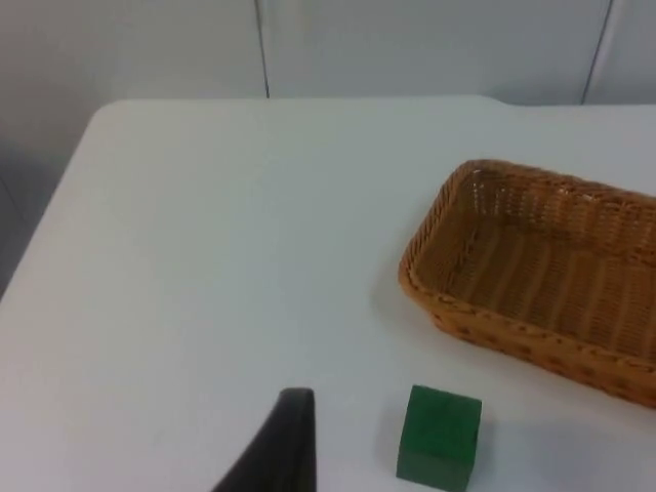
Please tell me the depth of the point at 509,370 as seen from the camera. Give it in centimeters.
50.2 cm or so.
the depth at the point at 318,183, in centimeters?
It's 67.0 cm away.
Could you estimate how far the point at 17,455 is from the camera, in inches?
Somewhere near 18.1 in.
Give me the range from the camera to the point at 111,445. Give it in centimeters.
46.4 cm.
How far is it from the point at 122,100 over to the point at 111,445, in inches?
Looks like 18.8 in.
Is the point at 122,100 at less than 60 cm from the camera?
No
